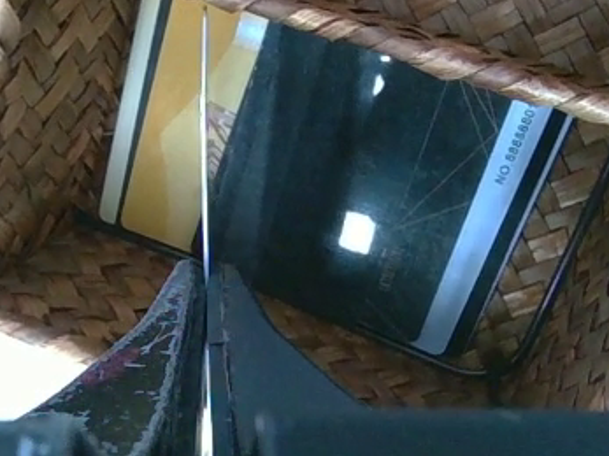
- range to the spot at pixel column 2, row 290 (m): 0.199
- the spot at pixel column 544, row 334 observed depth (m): 0.228
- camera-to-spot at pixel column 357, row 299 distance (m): 0.243
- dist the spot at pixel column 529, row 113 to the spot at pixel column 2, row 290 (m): 0.153
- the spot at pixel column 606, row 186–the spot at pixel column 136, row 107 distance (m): 0.142
